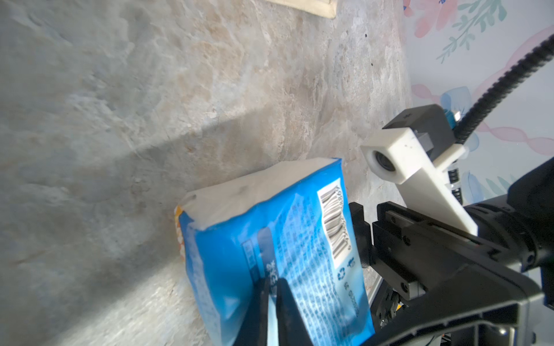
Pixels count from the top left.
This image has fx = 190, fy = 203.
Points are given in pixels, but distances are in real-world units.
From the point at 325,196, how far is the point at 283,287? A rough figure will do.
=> About 5 cm
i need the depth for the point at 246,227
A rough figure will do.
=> About 8 cm
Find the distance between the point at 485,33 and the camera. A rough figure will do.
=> About 38 cm
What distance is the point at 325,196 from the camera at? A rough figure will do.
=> About 11 cm
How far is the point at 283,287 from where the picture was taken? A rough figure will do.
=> About 8 cm
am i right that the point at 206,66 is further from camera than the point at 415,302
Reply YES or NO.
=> YES
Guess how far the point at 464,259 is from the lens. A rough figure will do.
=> About 12 cm
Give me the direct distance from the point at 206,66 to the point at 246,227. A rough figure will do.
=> About 11 cm
